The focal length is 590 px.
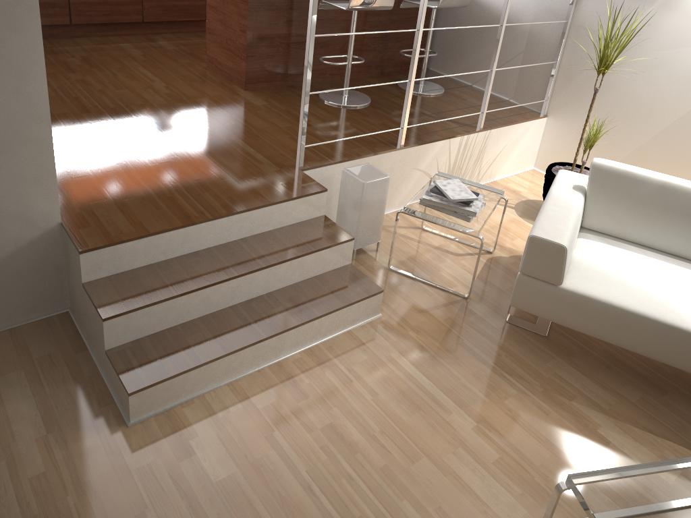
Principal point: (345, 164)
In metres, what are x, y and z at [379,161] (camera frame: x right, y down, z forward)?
(0.21, -0.02, 3.56)

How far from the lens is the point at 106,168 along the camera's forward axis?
2949 mm

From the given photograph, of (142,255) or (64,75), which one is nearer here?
(142,255)

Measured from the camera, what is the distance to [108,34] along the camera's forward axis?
5225 mm

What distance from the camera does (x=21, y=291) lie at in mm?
2480

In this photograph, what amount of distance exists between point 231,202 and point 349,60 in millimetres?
1823

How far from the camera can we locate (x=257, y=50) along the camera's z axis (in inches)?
166

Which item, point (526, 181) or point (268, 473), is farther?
point (526, 181)

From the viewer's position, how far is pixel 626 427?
2386 millimetres

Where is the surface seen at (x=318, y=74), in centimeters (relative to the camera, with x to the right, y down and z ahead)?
(-21, -71, 465)

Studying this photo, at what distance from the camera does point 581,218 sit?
2957mm

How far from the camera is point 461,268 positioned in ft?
10.9

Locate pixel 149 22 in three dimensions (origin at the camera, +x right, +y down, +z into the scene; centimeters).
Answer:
(-179, -130, 541)

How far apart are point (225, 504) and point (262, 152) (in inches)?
72.5

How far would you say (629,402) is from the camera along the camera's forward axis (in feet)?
8.25

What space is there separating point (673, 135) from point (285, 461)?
3189 millimetres

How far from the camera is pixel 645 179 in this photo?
2915 millimetres

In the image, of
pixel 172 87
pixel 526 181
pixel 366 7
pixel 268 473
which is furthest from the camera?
pixel 526 181

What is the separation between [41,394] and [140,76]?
260 cm

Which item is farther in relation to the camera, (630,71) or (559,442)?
(630,71)

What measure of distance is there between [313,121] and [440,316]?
1577 mm

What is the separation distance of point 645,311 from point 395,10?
10.4 ft

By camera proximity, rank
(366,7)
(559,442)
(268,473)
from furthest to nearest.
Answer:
(366,7), (559,442), (268,473)
